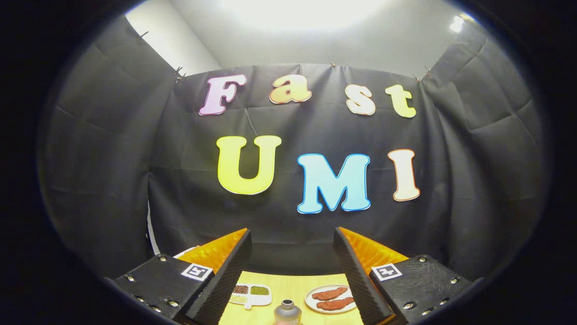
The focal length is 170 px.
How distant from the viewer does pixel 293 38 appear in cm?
160.9

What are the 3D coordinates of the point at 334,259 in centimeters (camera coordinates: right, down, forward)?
(20.4, 50.4, 63.2)

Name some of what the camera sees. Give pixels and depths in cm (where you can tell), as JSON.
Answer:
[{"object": "bottle", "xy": [287, 313]}, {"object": "round white plate", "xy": [333, 299]}, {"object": "white divided tray", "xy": [251, 295]}, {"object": "table", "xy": [296, 283], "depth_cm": 53.6}]

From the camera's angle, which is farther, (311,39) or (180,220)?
(311,39)

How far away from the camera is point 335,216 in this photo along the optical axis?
2.241 ft

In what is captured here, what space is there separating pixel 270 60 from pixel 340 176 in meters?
2.219

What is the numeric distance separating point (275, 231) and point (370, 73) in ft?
3.951

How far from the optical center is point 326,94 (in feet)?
2.763

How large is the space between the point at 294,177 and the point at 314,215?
21.1 cm

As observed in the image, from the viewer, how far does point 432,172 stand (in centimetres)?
69.3

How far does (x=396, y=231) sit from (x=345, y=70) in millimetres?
1096

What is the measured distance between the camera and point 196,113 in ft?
2.780

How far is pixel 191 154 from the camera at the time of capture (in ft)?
2.554

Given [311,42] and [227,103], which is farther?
[311,42]

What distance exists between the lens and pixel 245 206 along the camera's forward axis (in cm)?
71.0

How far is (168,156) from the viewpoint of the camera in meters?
0.779

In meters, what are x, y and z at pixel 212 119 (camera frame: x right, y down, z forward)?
(-0.411, -0.266, 0.831)

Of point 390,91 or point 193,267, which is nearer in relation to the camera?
point 193,267
